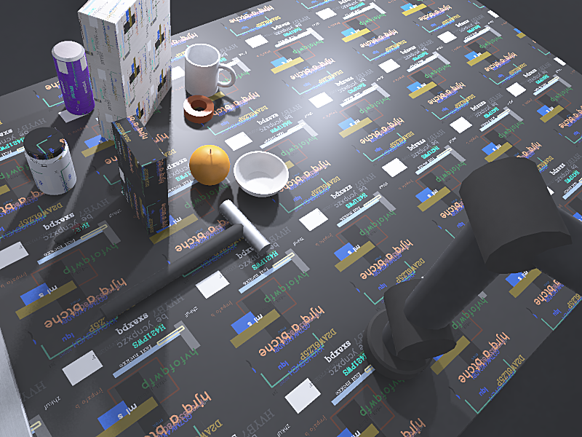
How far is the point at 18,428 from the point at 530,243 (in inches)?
25.53

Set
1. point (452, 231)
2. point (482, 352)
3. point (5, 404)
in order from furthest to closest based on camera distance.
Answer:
point (452, 231)
point (482, 352)
point (5, 404)

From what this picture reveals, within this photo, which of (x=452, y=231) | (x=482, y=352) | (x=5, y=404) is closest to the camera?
(x=5, y=404)

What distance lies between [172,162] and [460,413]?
64.3 cm

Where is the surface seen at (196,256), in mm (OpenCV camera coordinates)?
(-150, 60, 841)

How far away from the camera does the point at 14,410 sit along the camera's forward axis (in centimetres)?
68.4

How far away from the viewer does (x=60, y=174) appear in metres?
0.85

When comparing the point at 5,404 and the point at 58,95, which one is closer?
the point at 5,404

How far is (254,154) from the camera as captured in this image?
974 millimetres

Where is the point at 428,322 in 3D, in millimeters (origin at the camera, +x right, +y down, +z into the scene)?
(179, 135, 685)

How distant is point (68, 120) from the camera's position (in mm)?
986

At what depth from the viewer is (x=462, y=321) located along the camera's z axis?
2.890 feet

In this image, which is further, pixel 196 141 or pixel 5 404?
pixel 196 141

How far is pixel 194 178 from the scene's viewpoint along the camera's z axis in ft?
3.05

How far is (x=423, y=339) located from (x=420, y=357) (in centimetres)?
6.8

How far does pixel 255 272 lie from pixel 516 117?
0.74m

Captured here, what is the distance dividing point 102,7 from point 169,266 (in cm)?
39.9

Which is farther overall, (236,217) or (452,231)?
(452,231)

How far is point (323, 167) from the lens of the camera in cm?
102.3

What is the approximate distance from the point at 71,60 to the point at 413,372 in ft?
2.47

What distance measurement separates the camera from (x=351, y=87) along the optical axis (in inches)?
46.10

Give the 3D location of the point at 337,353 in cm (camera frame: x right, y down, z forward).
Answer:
(7.2, 20.8, 81.3)

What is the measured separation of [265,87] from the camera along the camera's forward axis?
3.697 feet
